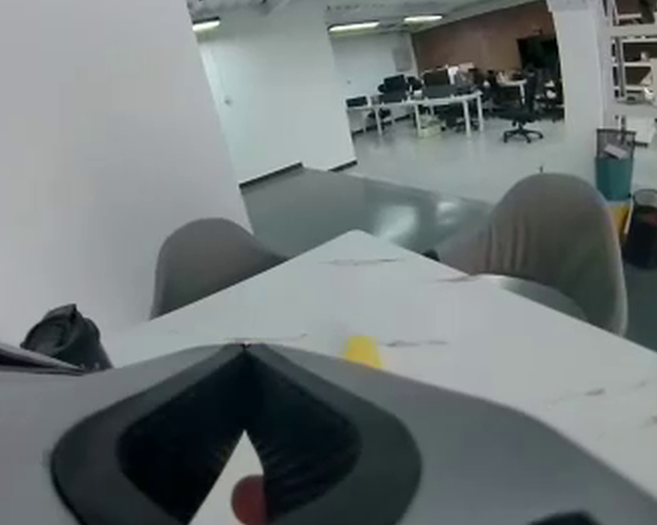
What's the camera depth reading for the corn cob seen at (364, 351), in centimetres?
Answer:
38.3cm.
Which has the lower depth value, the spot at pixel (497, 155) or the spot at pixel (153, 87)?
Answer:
The spot at pixel (153, 87).
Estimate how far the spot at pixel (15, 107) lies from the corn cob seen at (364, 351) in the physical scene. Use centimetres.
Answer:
124.7cm.
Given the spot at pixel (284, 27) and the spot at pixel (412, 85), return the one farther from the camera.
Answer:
The spot at pixel (412, 85).
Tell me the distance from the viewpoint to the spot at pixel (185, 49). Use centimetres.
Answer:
100.0cm.
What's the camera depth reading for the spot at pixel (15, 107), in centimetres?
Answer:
57.8cm.
